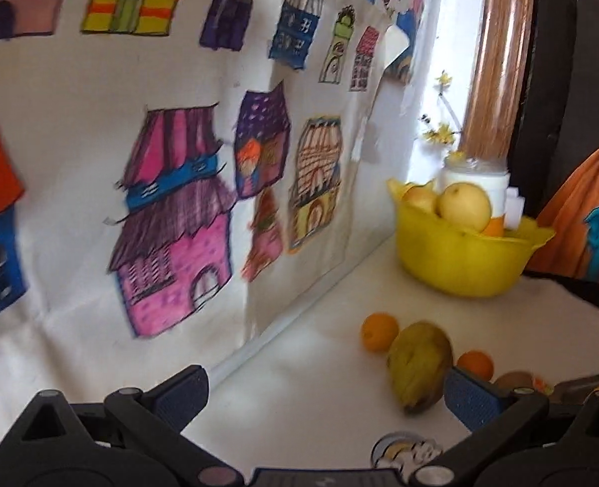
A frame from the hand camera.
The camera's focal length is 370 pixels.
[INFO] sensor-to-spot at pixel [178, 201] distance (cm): 17.0
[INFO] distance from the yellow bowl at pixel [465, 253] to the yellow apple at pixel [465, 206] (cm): 5.4
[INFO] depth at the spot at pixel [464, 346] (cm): 32.3
